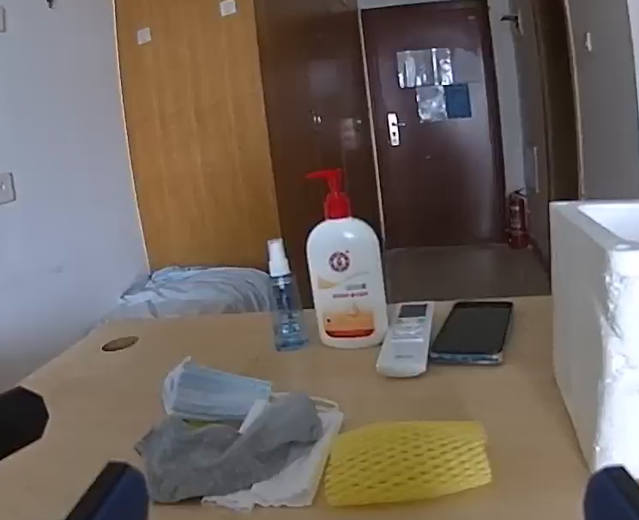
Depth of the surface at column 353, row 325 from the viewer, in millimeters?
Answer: Somewhere near 579 mm.
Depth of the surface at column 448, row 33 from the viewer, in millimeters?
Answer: Somewhere near 3880 mm.
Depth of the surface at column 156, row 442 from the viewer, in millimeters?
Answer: Somewhere near 386 mm.
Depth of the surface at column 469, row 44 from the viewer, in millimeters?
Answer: Somewhere near 3860 mm.
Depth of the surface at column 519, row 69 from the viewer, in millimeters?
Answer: Somewhere near 3623 mm.
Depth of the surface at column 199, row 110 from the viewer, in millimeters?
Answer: Somewhere near 1879 mm.
